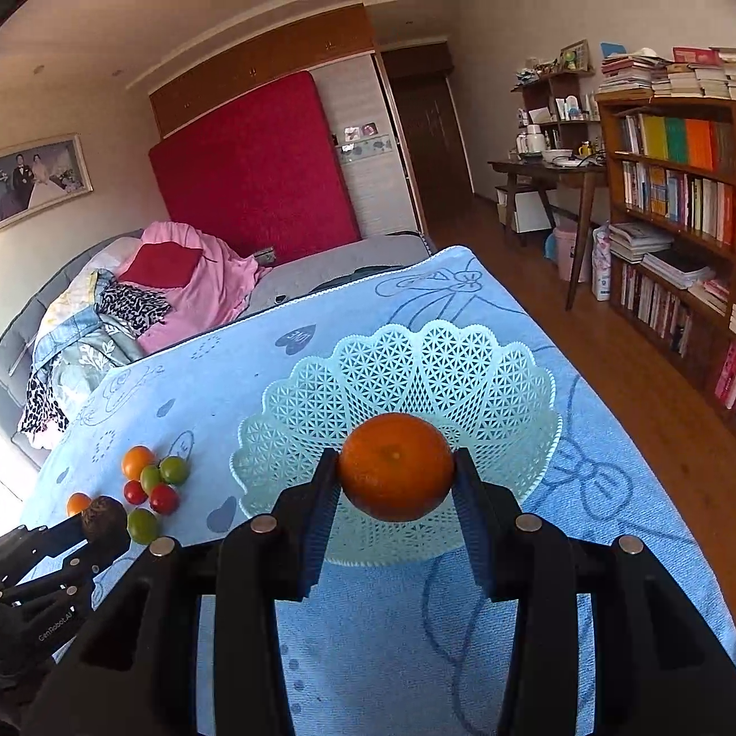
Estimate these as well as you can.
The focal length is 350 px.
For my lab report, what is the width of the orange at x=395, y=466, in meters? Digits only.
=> 0.038
